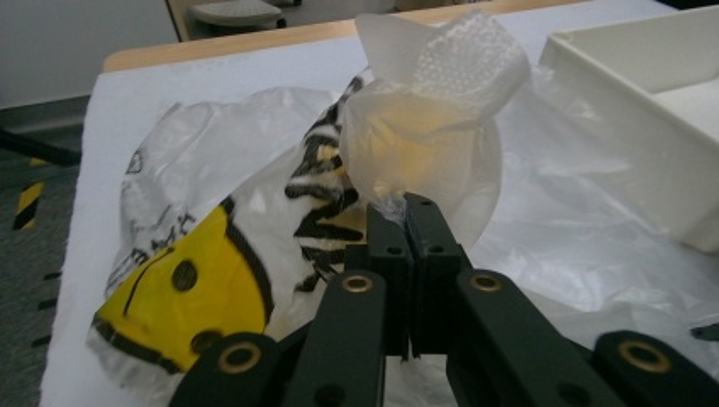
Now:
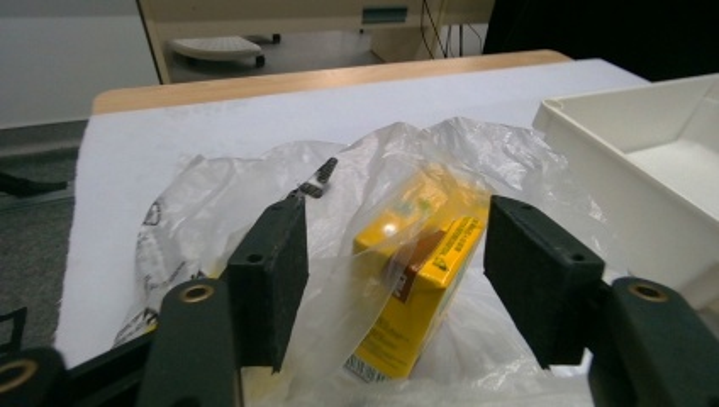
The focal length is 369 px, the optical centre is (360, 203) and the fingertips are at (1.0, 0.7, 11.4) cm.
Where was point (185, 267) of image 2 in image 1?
[172, 209]
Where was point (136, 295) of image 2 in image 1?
[123, 239]
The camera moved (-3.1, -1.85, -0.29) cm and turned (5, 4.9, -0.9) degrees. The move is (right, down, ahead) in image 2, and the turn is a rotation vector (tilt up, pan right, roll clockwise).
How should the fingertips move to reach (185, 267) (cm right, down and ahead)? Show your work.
Match in image 1: (172, 209)
Lens distortion: small
Corrected for the turn = (172, 209) rotated by (-5, -4.9, 0.9) degrees = (129, 239)
Shift in x = 129 − 185 = -56 px
Pixels from centre = 129 − 360 = -231 px
Depth = (focal length × move right − pixels from centre × move ahead) / shift = (369 × (-3.1) − (-231) × (-0.29)) / (-56) = (-1143.9 − 66.99) / (-56) = -1210.89 / (-56) = 21.6 cm
Right of the camera = (x − centre x) × depth / focal length = (185 − 360) × 21.6 / 369 = -10.2 cm
Down from the camera = (y − centre y) × depth / focal length = (267 − 203) × 21.6 / 369 = 3.7 cm
Offset = (right, down, depth) − fingertips = (-10.2, 3.7, 21.6) − (1.0, 0.7, 11.4) = (-11.2, 3.0, 10.2) cm
Is that point where the fingertips would close? no
